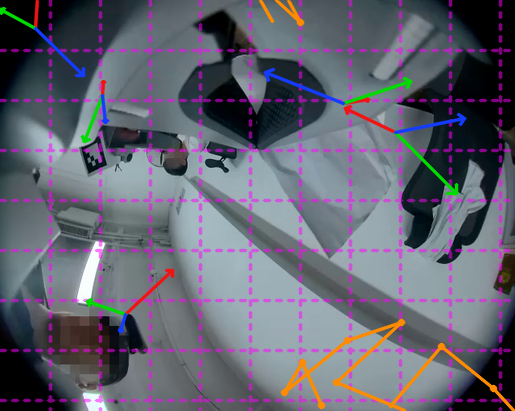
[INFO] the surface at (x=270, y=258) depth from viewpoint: 29.9 in.
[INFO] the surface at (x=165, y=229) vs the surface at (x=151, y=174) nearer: The surface at (x=151, y=174).
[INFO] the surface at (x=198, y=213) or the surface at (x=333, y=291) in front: The surface at (x=333, y=291).
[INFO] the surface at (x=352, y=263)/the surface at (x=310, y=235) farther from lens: The surface at (x=310, y=235).
